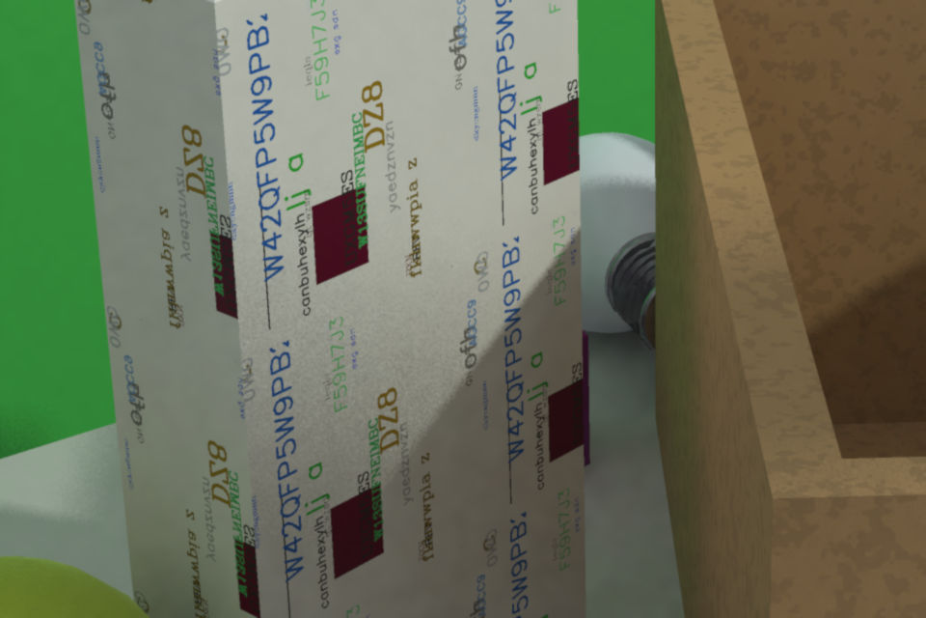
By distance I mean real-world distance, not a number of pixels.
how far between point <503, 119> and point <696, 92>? Roughly 6.0 cm in a straight line.
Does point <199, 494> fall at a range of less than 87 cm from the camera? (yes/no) yes
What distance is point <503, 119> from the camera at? Roughly 49.7 cm from the viewpoint.
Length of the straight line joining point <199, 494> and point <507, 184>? I get 8.5 cm.
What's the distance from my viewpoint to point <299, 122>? Its depth is about 45.7 cm.
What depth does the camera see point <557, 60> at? Close to 50.4 cm.
